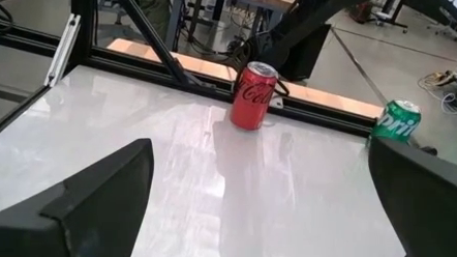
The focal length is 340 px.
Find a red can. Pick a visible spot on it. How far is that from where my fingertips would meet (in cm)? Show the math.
Where the fingertips would meet: at (259, 157), depth ≈ 10.9 cm
Red can: at (260, 77), depth ≈ 60.4 cm
Ahead = object depth - fingertip depth = 60.4 - 10.9 = 49.5 cm
Right of the fingertips ≈ 4.9 cm
Down from the fingertips ≈ -5.9 cm
Total distance = √(ahead² + right² + down²) = √(49.5² + 4.9² + (-5.9)²) = 50.1 cm
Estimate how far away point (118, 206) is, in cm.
8.4
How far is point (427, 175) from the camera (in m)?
0.079
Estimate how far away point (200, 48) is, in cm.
279.6
